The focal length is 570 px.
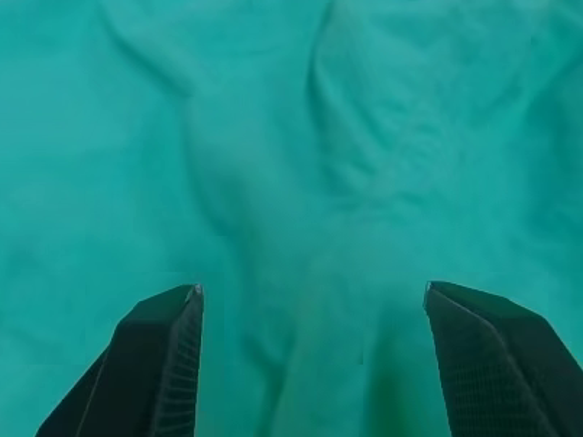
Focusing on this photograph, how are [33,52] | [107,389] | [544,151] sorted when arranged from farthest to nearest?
1. [33,52]
2. [544,151]
3. [107,389]

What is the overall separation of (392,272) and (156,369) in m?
0.074

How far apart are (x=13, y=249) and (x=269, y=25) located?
0.120 metres

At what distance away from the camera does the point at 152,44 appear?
0.705 feet

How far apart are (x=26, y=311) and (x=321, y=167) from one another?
0.093 metres

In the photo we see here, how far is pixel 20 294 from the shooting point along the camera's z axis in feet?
0.525

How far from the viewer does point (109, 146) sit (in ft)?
0.635

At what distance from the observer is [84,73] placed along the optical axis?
21.7 centimetres

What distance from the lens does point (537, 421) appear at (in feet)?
0.212

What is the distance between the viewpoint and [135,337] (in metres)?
0.077

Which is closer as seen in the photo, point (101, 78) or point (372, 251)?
point (372, 251)

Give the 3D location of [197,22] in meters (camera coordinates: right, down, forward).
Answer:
(-0.036, -0.074, 0.221)

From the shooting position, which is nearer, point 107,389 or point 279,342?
point 107,389

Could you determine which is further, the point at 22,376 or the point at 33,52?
the point at 33,52

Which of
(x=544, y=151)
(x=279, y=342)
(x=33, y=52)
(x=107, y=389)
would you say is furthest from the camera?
(x=33, y=52)

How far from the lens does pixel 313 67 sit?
188 mm

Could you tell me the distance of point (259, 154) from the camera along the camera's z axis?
0.173 m

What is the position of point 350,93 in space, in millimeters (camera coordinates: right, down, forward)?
(18, -37, 175)

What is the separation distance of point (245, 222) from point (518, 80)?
3.99 inches

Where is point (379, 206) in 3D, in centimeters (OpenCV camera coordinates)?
(2.3, -0.3, 15.0)

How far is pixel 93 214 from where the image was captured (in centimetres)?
17.7

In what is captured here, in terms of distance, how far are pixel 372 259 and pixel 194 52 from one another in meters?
0.116

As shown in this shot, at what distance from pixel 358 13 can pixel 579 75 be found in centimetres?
7.3
